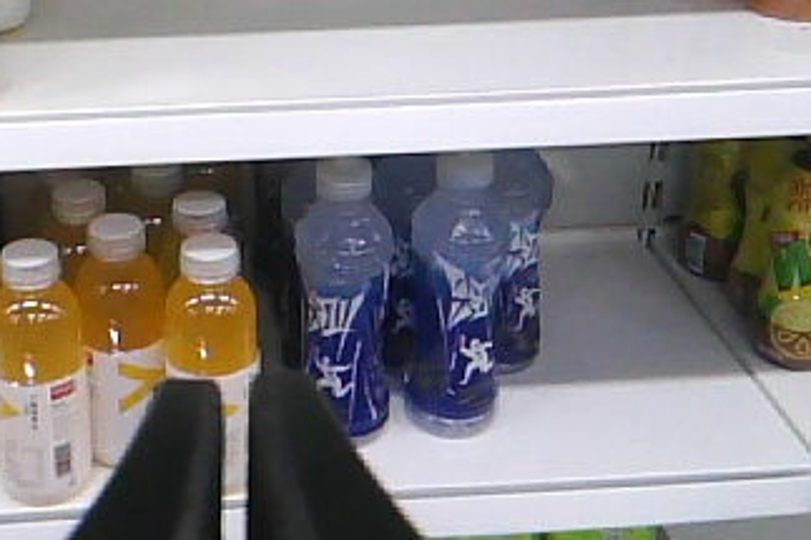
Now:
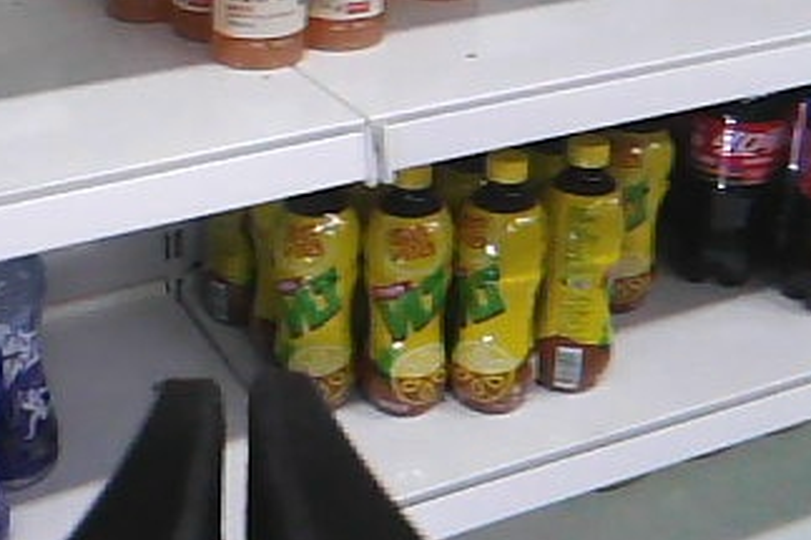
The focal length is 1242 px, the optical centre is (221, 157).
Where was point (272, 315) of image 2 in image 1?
[756, 268]
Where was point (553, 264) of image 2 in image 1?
out of view
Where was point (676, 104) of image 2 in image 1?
out of view
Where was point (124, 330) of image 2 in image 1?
[596, 266]
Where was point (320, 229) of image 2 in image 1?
out of view
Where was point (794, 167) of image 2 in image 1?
out of view
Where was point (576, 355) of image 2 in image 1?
out of view
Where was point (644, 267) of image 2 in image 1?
out of view
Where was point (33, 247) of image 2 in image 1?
[576, 141]
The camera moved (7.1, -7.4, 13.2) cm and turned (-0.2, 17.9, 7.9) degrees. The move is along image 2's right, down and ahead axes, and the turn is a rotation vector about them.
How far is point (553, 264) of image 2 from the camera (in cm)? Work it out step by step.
Same point in image 1: out of view, so can't triangulate
Estimated depth ~ 93.8 cm
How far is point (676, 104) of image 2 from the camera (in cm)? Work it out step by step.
Same point in image 1: out of view, so can't triangulate
Estimated depth ~ 81.0 cm
